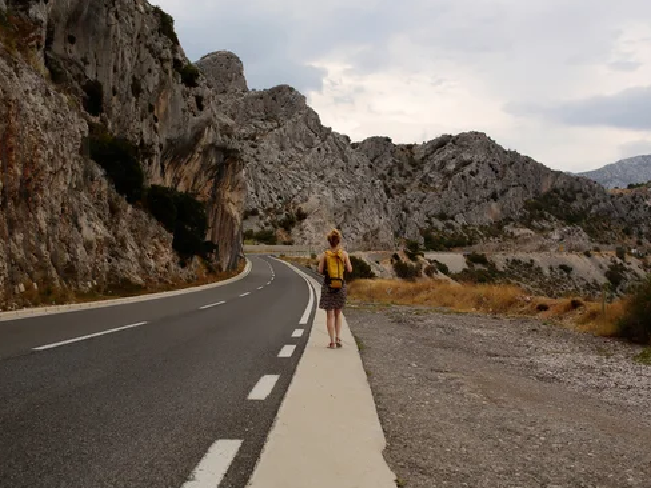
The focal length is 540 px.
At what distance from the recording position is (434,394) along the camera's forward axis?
575 centimetres

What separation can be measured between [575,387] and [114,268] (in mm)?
19353

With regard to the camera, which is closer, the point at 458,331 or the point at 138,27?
the point at 458,331

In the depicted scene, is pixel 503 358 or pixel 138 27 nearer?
pixel 503 358

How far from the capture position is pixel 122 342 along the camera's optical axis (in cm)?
856

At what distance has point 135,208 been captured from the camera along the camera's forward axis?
1071 inches

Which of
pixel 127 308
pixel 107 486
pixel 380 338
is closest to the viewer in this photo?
pixel 107 486

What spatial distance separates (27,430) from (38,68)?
21059 millimetres

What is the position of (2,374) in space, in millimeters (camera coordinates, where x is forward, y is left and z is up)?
(5805, 3415, -1375)

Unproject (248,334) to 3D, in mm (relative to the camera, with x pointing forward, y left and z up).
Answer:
(10248, 1443, -1700)

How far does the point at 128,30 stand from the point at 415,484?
34193mm

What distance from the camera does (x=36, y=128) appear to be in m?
17.7

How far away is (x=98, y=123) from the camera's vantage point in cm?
2783

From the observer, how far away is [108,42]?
29.5 meters

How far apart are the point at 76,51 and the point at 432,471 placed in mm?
30101

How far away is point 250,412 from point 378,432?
1.19 m

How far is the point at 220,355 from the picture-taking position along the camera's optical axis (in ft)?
25.0

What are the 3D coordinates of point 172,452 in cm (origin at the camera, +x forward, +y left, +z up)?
(359, 100, -137)

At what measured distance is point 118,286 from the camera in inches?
852

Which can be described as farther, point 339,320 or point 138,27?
point 138,27

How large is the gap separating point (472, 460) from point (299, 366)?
11.7ft

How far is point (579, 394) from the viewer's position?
6272 mm

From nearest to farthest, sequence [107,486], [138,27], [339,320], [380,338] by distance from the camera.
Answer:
[107,486]
[339,320]
[380,338]
[138,27]
